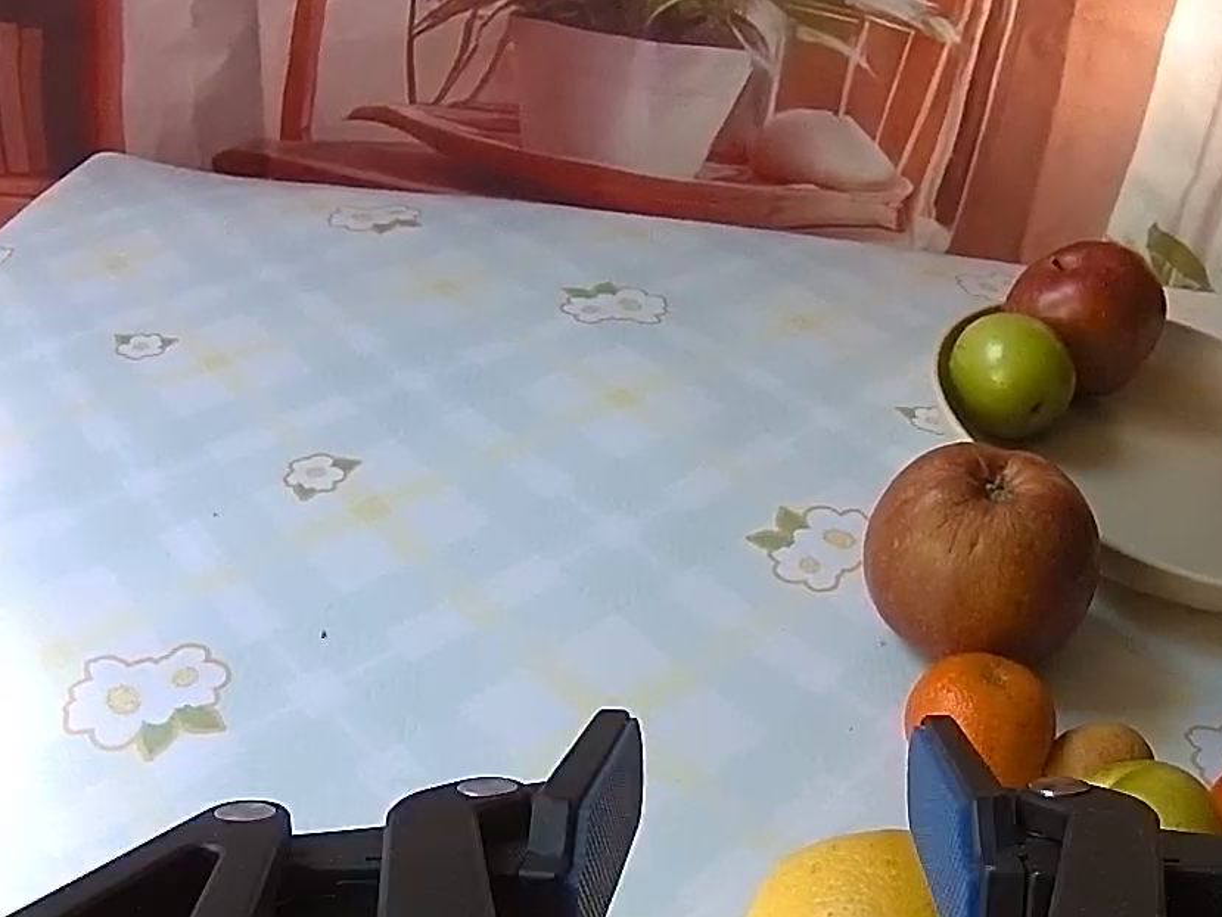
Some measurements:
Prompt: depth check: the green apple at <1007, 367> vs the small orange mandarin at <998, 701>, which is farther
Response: green apple

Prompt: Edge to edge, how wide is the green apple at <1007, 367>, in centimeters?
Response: 4.6

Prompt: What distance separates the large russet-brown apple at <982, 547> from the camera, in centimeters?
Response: 28.2

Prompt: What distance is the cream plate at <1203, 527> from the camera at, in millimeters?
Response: 386

